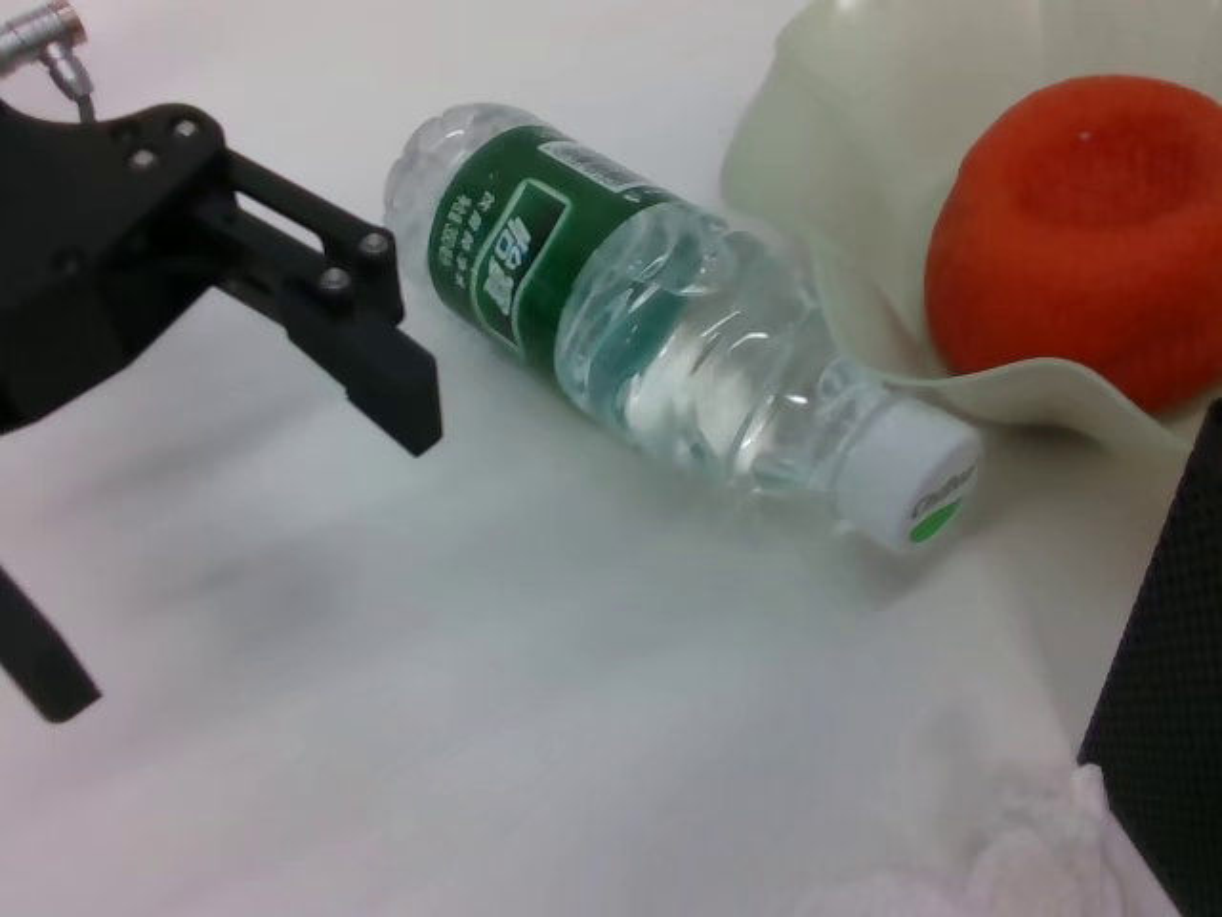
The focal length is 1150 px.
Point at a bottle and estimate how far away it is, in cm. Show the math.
Position in the image: (676, 325)
Opposite edges: (624, 437), (734, 229)
Size in the image = √((734 - 624)² + (437 - 229)²) = 235 px
Actual size ≈ 5.8 cm
Distance = focal length × actual size / size in the image = 1150 × 5.8 / 235 = 28.4 cm
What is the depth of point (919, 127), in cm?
35.6
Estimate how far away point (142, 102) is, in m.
0.463
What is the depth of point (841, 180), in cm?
33.6
